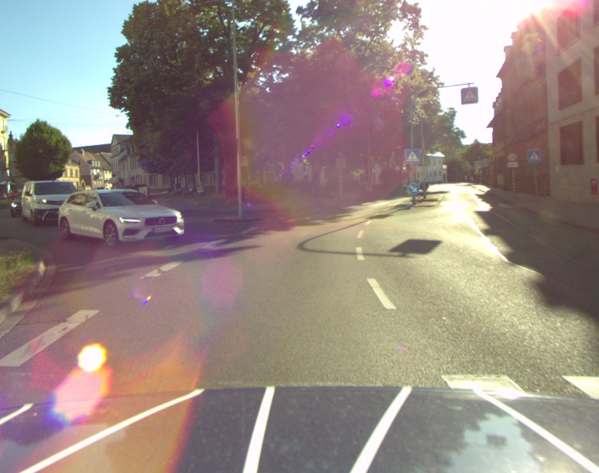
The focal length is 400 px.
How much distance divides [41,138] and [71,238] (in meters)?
60.6

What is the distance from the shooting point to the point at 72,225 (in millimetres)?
10730

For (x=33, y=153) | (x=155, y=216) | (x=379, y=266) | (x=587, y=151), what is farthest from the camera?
(x=33, y=153)

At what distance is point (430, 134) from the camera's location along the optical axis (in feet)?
175

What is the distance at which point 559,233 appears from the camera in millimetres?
12849

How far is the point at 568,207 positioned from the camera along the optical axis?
2179cm

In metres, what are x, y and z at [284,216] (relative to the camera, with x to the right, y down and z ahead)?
(-0.81, -0.96, 18.67)

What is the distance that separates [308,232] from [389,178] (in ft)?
129

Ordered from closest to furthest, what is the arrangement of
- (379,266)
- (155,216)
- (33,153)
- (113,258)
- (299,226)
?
1. (379,266)
2. (113,258)
3. (155,216)
4. (299,226)
5. (33,153)

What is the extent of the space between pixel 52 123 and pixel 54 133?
7.25 meters

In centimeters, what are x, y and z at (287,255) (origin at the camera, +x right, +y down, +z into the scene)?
(-33, 41, 936)

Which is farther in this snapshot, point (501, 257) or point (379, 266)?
point (501, 257)

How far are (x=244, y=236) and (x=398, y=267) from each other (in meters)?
5.59

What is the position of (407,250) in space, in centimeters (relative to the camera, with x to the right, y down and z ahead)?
(252, 28, 998)

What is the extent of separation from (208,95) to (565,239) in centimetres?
1800

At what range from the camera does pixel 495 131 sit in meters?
52.1

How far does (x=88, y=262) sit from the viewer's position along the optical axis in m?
8.63

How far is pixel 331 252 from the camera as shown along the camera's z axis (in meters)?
9.81

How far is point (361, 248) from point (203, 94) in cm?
1585

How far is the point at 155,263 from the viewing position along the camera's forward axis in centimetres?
851

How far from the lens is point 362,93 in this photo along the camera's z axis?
26125 mm

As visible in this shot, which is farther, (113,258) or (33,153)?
(33,153)

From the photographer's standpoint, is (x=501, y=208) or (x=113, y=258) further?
(x=501, y=208)
